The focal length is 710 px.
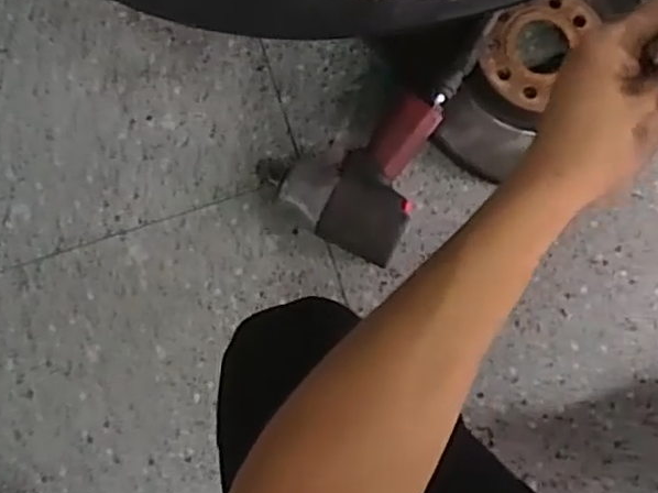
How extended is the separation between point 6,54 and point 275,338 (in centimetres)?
55.8

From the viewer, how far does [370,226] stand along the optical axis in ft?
2.319

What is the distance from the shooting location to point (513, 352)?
781 millimetres

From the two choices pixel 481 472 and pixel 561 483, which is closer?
pixel 481 472

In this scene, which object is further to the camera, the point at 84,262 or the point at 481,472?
the point at 84,262

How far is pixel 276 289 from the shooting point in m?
0.796

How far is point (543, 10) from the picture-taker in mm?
760

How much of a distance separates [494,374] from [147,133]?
1.572 ft

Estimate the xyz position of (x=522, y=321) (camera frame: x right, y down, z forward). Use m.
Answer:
(0.213, 0.082, 0.783)

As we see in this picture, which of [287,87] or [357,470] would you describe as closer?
[357,470]

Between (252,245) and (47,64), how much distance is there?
13.06 inches

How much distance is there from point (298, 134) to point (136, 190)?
0.197 m

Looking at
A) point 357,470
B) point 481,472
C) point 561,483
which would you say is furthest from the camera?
point 561,483

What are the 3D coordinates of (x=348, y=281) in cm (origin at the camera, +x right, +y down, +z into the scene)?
(2.3, 3.7, 80.6)

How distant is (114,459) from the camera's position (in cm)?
79.3

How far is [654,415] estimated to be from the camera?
77.5cm

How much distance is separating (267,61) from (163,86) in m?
0.127

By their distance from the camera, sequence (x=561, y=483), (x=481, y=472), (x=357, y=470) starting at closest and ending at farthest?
(x=357, y=470) → (x=481, y=472) → (x=561, y=483)

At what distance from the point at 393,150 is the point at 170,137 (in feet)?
0.871

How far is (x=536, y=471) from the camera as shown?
77.3 cm

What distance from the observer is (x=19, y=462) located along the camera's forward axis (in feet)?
2.595

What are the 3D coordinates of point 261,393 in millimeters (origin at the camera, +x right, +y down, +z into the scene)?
(-47, 102, 514)

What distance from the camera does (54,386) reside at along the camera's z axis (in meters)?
0.800
